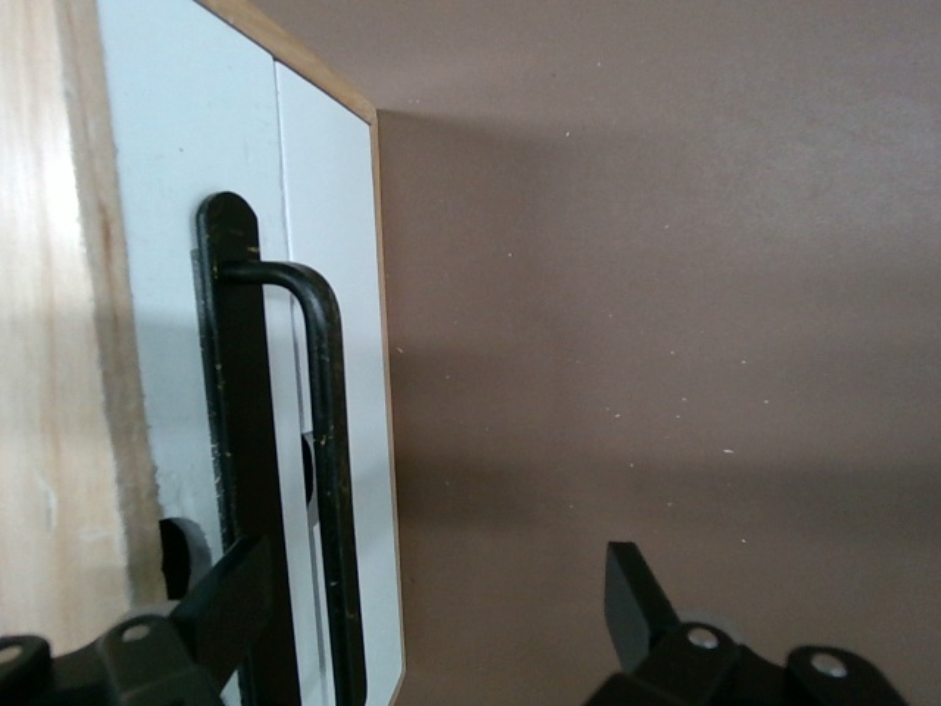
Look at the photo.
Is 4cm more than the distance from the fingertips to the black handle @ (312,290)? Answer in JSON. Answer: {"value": false}
